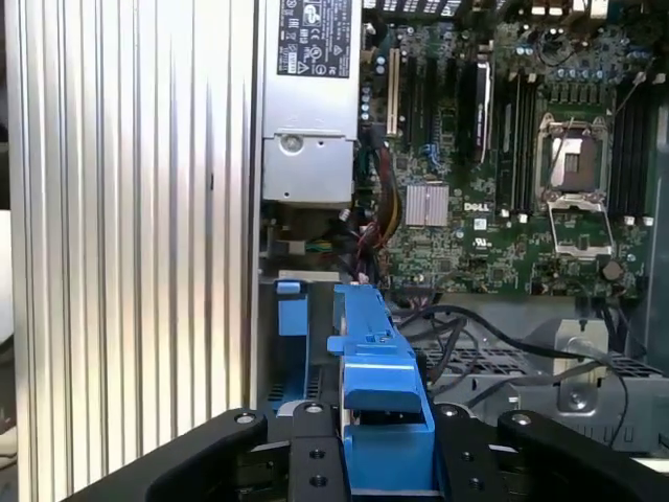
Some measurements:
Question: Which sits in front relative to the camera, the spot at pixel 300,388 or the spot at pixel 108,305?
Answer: the spot at pixel 300,388

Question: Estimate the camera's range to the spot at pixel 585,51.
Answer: 44.1 centimeters

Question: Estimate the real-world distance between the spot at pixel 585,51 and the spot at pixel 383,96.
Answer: 22.5 centimeters

